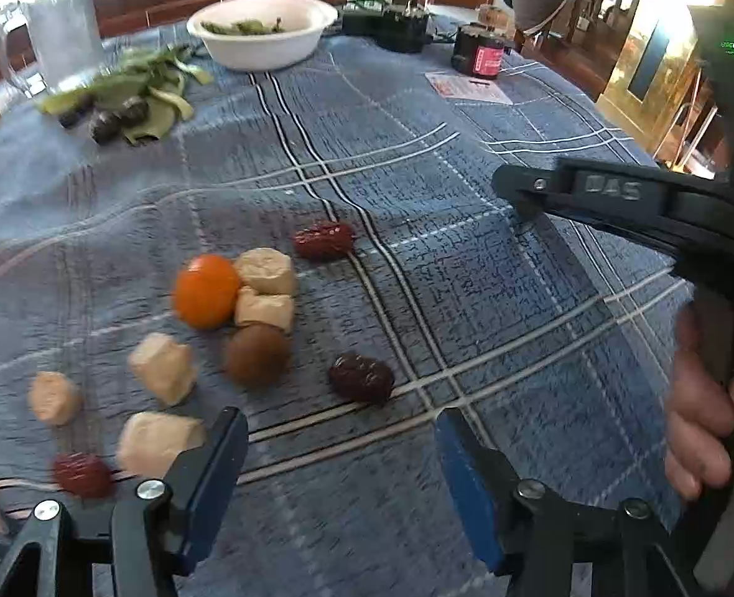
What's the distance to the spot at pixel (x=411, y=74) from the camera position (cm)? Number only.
34
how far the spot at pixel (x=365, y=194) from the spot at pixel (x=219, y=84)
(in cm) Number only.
20
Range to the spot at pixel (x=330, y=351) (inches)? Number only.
6
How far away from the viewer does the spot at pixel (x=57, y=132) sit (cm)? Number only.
24
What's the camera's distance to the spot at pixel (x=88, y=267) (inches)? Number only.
6
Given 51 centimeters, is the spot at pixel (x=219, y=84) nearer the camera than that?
Yes
